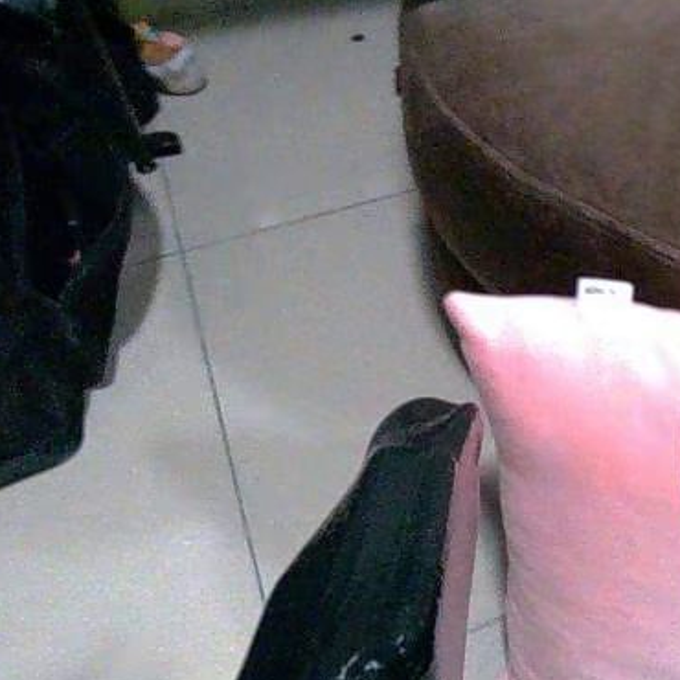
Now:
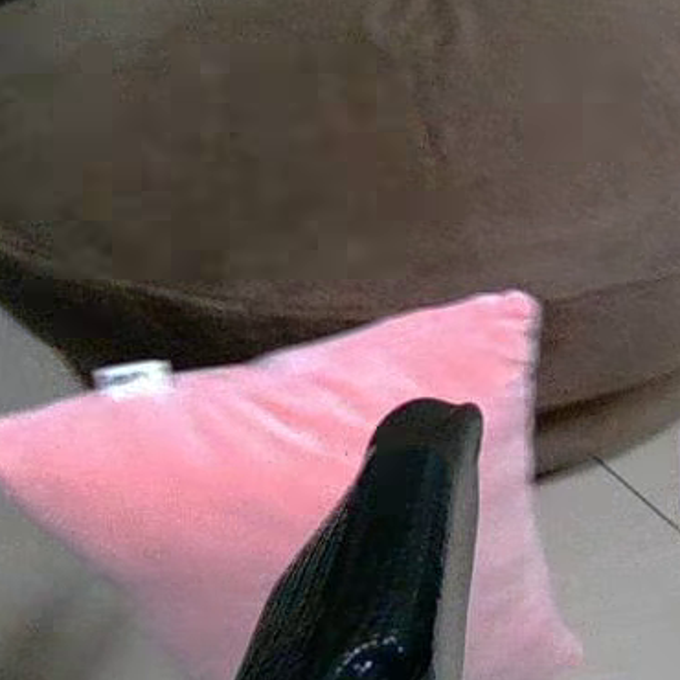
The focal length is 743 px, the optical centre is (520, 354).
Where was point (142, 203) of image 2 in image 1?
[636, 153]
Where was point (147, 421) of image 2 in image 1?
[609, 330]
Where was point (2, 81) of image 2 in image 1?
[537, 37]
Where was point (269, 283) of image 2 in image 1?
out of view
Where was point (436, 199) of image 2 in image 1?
out of view
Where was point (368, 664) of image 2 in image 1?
on the gripper
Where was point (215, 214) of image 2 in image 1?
out of view
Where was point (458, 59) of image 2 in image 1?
out of view
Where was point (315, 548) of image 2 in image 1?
on the gripper
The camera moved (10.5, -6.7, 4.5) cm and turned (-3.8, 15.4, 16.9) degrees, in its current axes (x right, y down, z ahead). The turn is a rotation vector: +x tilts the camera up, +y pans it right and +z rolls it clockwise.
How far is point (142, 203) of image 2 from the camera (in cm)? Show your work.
In image 1: (636, 153)
Lens distortion: small
Without the rotation = (636, 153) rotated by (3.8, -15.4, -16.9) degrees = (365, 102)
Parallax in x = 365 - 142 = 223 px
Pixels from centre = 365 - 520 = -155 px
Depth = (focal length * move right - pixels from centre * move ahead) / parallax = (743 * 10.5 - (-155) * 4.5) / 223 = (7801.5 - (-697.5)) / 223 = 8499 / 223 = 38.1 cm
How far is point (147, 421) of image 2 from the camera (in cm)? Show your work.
In image 1: (609, 330)
Lens distortion: small
Without the rotation = (609, 330) rotated by (3.8, -15.4, -16.9) degrees = (392, 285)
Parallax in x = 392 - 147 = 245 px
Pixels from centre = 392 - 520 = -128 px
Depth = (focal length * move right - pixels from centre * move ahead) / parallax = (743 * 10.5 - (-128) * 4.5) / 245 = (7801.5 - (-576)) / 245 = 8377.5 / 245 = 34.2 cm
